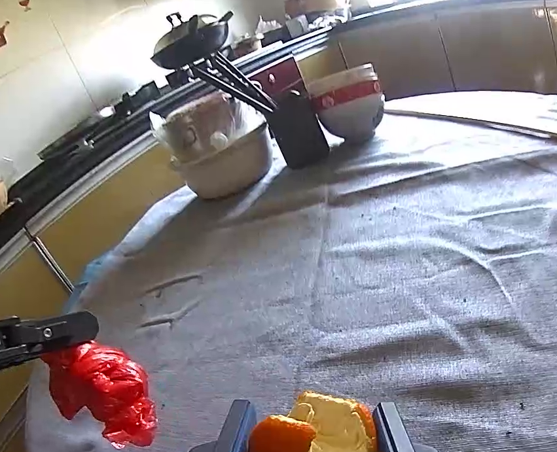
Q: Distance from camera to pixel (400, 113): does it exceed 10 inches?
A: yes
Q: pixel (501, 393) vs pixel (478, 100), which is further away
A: pixel (478, 100)
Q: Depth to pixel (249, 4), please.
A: 79.2 inches
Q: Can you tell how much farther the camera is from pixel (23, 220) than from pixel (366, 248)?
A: 10.4 inches
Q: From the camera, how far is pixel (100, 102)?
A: 53.2 inches
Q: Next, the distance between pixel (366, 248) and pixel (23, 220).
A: 24.1 inches
